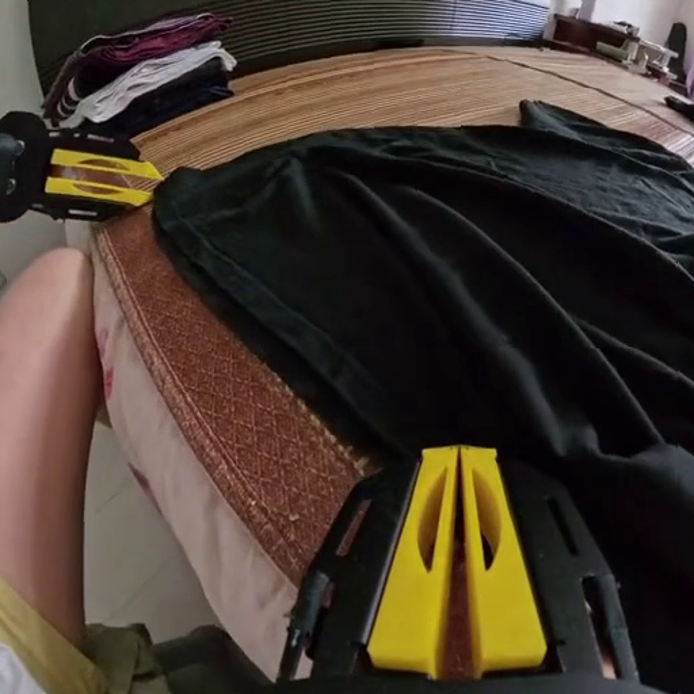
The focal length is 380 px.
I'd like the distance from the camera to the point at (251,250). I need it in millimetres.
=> approximately 358 mm
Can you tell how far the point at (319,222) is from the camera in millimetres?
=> approximately 374 mm
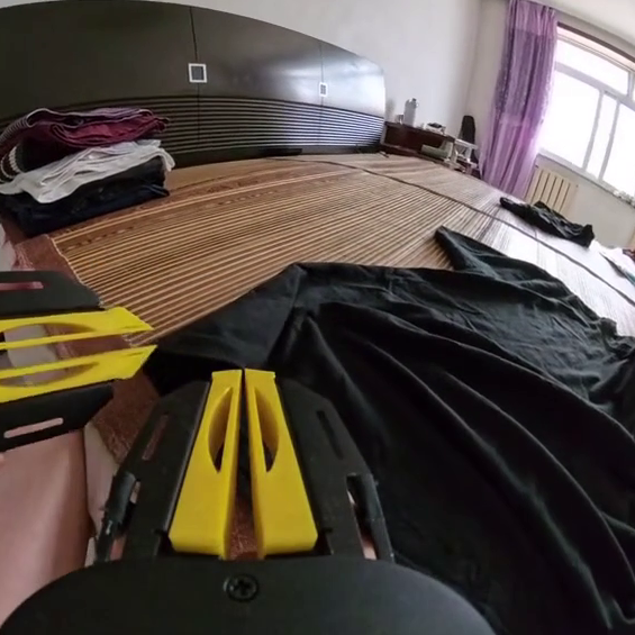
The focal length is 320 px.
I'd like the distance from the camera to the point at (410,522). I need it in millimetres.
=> approximately 212 mm
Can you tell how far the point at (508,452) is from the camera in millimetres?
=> approximately 264 mm
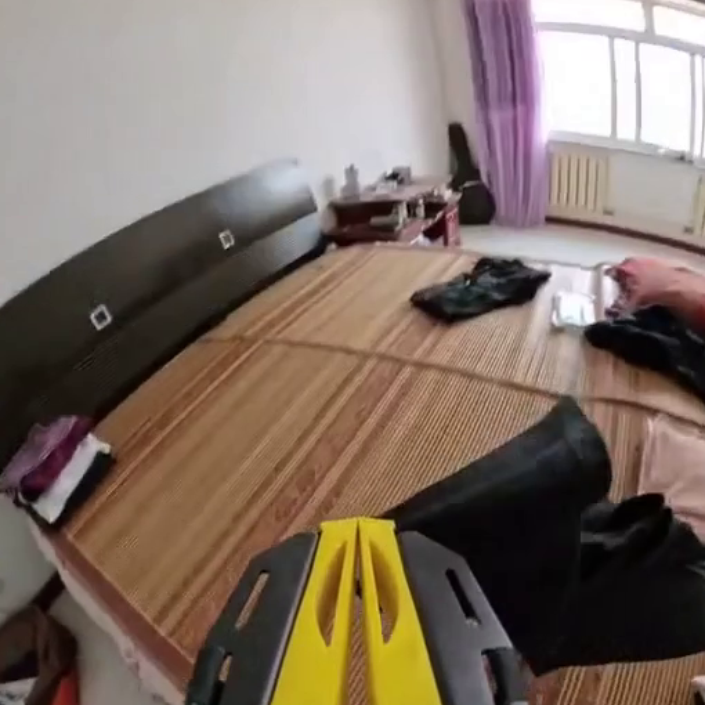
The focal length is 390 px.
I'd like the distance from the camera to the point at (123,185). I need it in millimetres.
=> approximately 1084 mm
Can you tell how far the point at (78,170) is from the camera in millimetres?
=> approximately 957 mm
